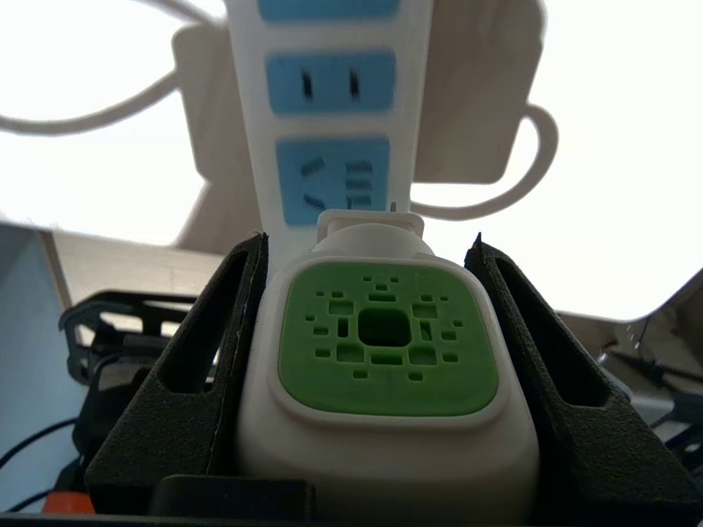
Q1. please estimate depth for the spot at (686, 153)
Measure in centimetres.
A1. 18.2 centimetres

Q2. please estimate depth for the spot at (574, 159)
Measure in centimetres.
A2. 18.3 centimetres

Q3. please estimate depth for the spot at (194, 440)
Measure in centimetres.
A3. 6.6 centimetres

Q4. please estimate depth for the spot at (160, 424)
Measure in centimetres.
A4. 6.9 centimetres

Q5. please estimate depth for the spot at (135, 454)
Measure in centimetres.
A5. 6.4 centimetres

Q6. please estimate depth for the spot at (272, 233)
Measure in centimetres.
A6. 16.2 centimetres

